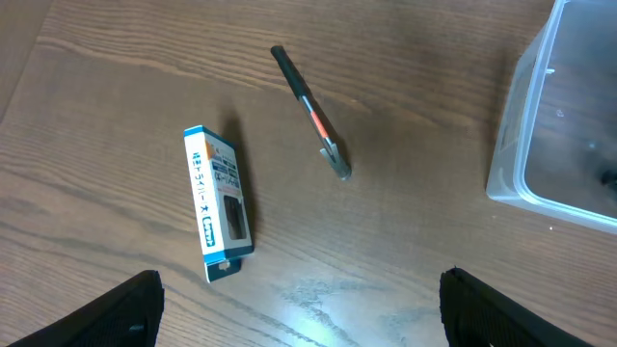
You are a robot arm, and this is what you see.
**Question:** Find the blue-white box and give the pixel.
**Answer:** (217, 203)

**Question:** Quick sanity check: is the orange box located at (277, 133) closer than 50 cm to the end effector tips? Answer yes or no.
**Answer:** I don't see the orange box anywhere in the frame.

